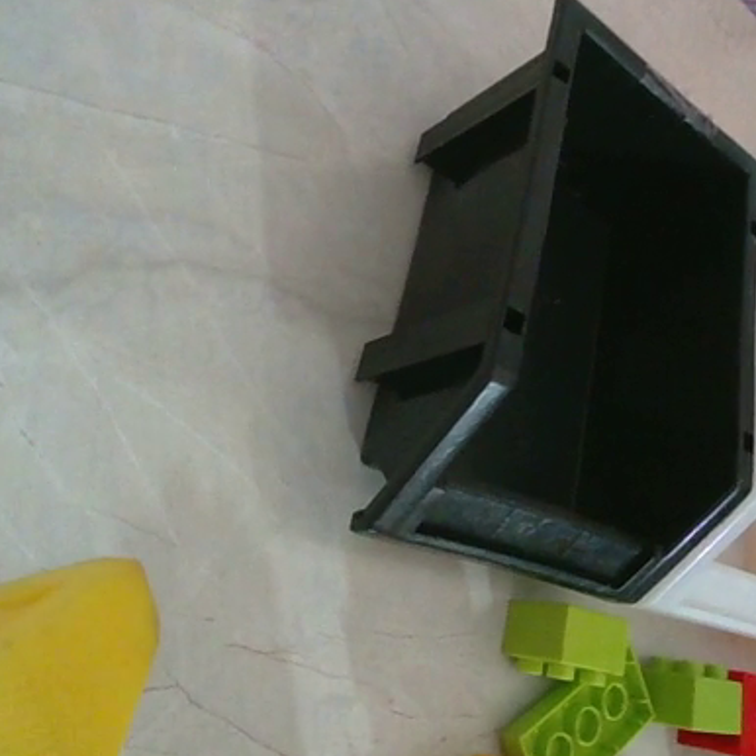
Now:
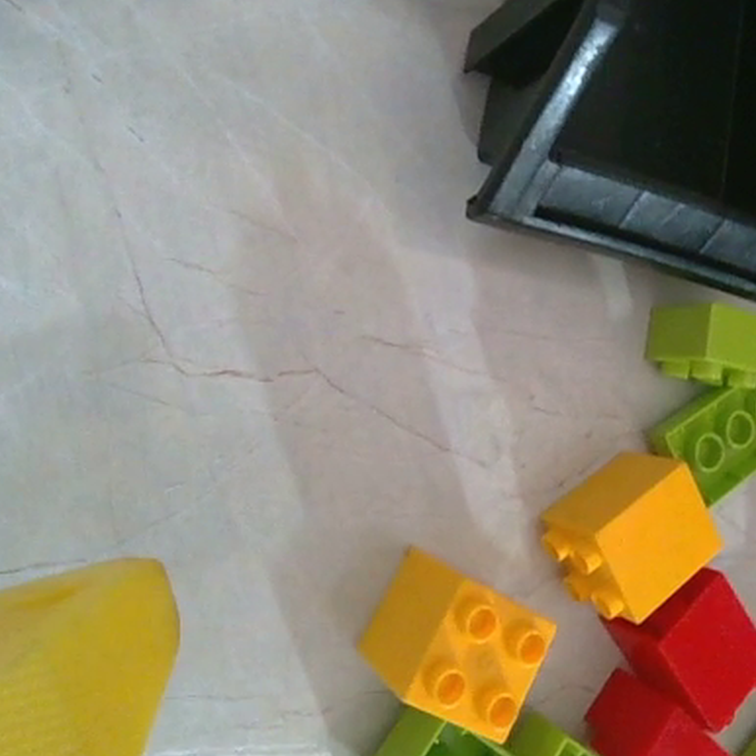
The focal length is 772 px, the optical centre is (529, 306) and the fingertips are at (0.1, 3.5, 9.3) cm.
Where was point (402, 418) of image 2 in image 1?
[259, 733]
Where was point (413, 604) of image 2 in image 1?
out of view
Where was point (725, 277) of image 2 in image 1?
[581, 580]
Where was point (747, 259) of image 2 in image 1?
[600, 565]
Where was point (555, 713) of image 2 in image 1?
out of view
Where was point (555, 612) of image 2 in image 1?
out of view
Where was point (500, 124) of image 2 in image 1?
[384, 430]
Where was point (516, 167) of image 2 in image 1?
[405, 491]
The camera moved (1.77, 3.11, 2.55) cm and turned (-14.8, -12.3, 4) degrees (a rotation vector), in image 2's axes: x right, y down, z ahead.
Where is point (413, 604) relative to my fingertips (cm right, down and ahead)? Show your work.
Match in image 1: out of view, so can't triangulate
Estimated depth ≈ 20.4 cm
Right of the camera = (x - centre x) × depth / focal length = (413 - 529) × 20.4 / 772 = -3.1 cm
Down from the camera = (y - centre y) × depth / focal length = (604 - 306) × 20.4 / 772 = 7.9 cm
From the fingertips = (right, down, depth) - fingertips = (-3.1, 7.9, 20.4) - (0.1, 3.5, 9.3) = (-3.2, 4.4, 11.1) cm
Between the fingers? no
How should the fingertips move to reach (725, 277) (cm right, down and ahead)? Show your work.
Match in image 1: (581, 580)
Lens distortion: small
Without the rotation = (581, 580) rotated by (14.8, 12.3, -4) degrees = (758, 366)
Disparity in y = 366 - 277 = 89 px
Pixels from centre = 366 - 306 = 60 px
Depth = (focal length × move down - pixels from centre × move ahead) / disparity = (772 × 3.11 - 60 × 2.55) / 89 = (2400.92 - 153) / 89 = 2247.92 / 89 = 25.3 cm
Right of the camera = (x - centre x) × depth / focal length = (725 - 529) × 25.3 / 772 = 6.4 cm
Down from the camera = (y - centre y) × depth / focal length = (277 - 306) × 25.3 / 772 = -1.0 cm
From the fingertips = (right, down, depth) - fingertips = (6.4, -1.0, 25.3) - (0.1, 3.5, 9.3) = (6.3, -4.5, 16.0) cm
Between the fingers? no
